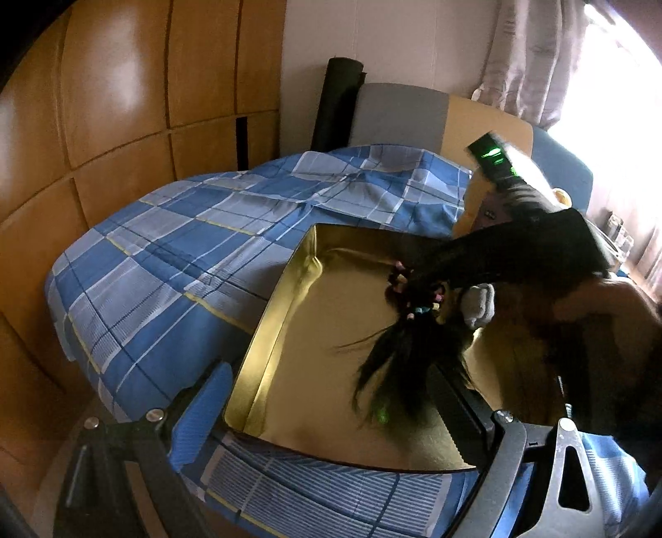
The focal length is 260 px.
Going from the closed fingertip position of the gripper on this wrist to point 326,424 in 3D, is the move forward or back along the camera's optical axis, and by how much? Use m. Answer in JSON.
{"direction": "forward", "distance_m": 0.055}

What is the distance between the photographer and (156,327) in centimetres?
24.4

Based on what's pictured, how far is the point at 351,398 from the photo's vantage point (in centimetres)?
20.5

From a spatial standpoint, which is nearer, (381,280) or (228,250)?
(381,280)

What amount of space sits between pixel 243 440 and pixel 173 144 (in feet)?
3.12

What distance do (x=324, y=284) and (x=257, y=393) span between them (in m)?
0.16

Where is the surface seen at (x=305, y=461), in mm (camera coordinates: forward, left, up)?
(161, 18, -131)

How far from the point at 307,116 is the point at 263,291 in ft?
4.21

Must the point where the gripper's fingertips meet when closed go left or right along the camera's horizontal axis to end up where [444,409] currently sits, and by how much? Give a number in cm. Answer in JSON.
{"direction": "right", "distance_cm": 4.7}

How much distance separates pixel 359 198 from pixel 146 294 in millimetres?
452

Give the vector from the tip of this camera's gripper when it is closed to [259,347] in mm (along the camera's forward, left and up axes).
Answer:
(68, 56, -13)

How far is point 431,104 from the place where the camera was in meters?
0.75

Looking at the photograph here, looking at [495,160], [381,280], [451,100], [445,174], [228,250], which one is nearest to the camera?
[495,160]

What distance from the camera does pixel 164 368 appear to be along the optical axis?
208 millimetres

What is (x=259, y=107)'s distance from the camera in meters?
1.01

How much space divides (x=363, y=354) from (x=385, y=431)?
0.263 ft

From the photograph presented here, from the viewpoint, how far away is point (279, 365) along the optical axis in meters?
0.23

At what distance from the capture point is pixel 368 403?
0.20 meters

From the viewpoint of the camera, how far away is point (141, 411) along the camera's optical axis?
6.66 inches

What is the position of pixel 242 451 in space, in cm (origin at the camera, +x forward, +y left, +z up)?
(16.2, 6.8, -12.8)

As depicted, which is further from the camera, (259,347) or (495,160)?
(259,347)

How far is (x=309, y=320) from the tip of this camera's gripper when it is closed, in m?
0.14

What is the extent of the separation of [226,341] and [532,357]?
33.8 cm

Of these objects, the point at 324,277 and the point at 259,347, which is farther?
the point at 324,277

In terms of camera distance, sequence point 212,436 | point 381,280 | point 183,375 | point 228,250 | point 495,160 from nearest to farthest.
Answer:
point 495,160 → point 212,436 → point 183,375 → point 381,280 → point 228,250

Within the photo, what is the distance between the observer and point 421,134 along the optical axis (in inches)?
32.11

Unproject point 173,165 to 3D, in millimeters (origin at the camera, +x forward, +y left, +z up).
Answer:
(720, 565, 448)
